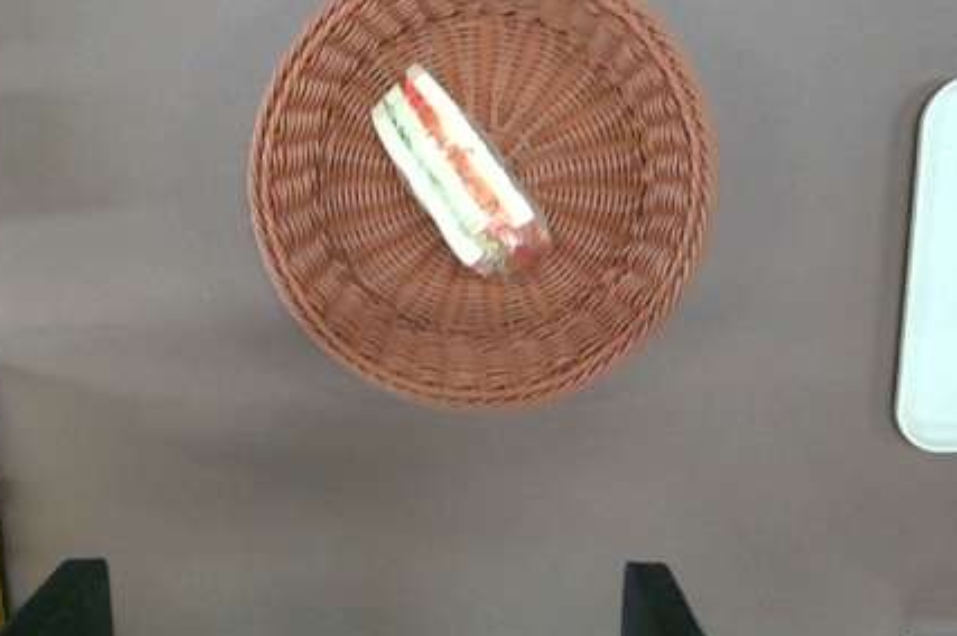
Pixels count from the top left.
Query: The basket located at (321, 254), relative to the gripper: left side or right side?
Result: left
Query: In gripper-forward terms, how far away is the basket from the tips?
Result: 433 mm
Query: Up or down from the gripper's aim in the wrist cam: how far to the basket?
Result: 9 mm up
